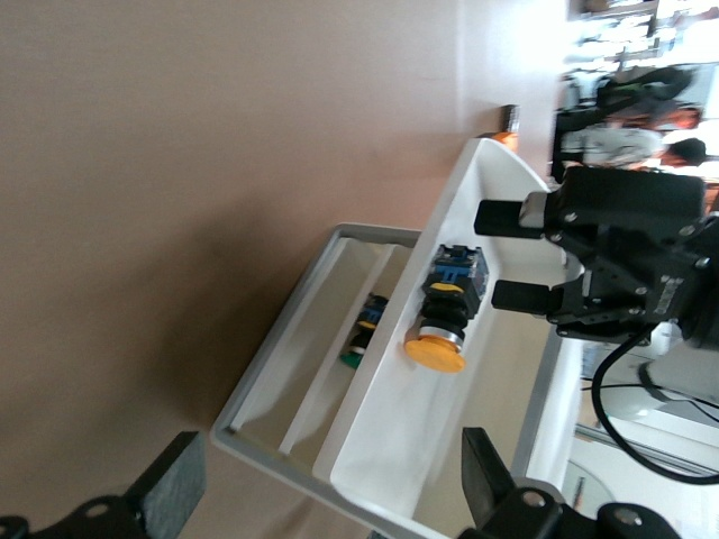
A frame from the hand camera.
the spot at pixel (251, 327)/the button at (448, 309) closer to camera - the button at (448, 309)
camera range to the spot at pixel (534, 33) - 107.1 centimeters
point-to-point distance the spot at pixel (47, 106)–the button at (448, 309) - 29.0 centimeters
depth of the spot at pixel (355, 63) - 51.9 centimeters
camera-to-spot at pixel (382, 449) distance - 29.0 centimeters
